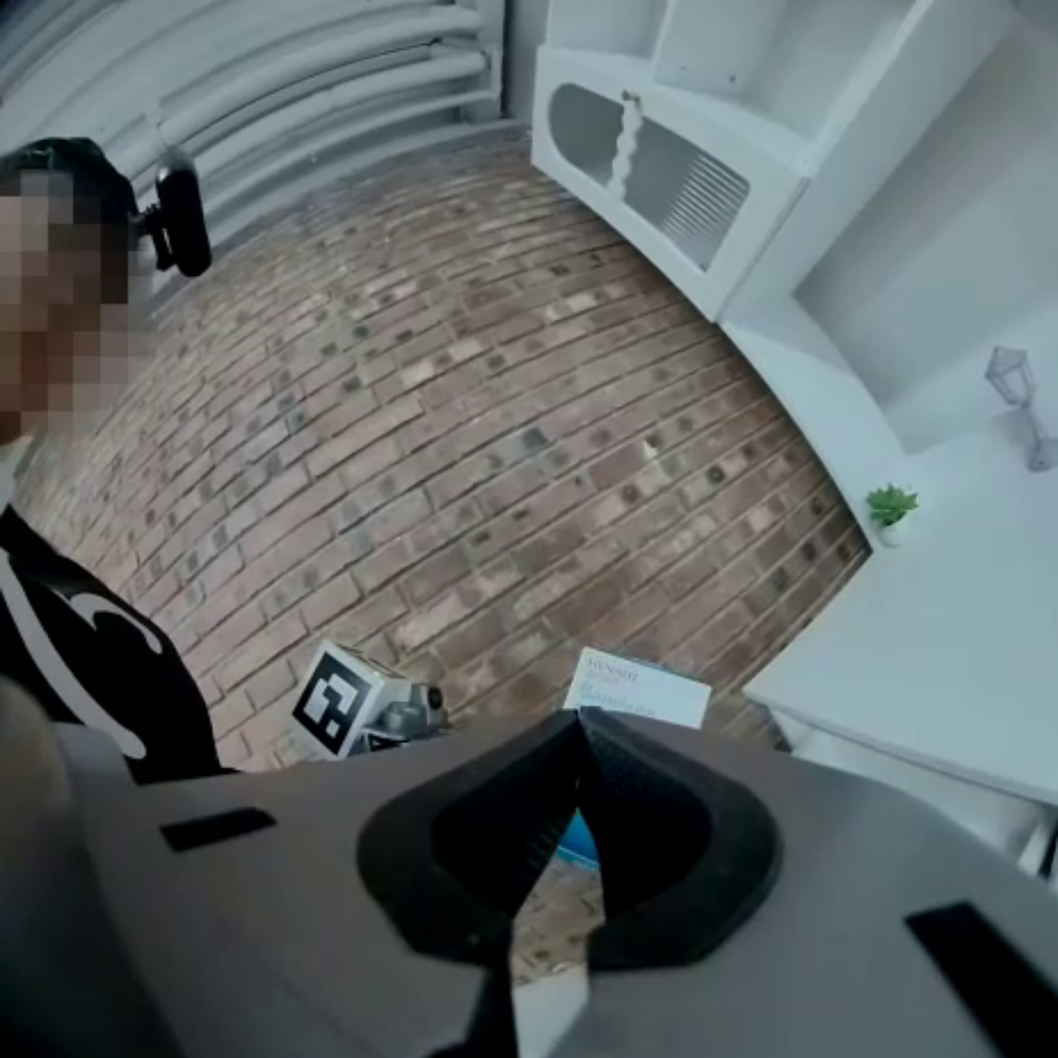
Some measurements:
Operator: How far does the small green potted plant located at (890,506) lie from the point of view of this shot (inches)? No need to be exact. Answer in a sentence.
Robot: I'd estimate 18 in.
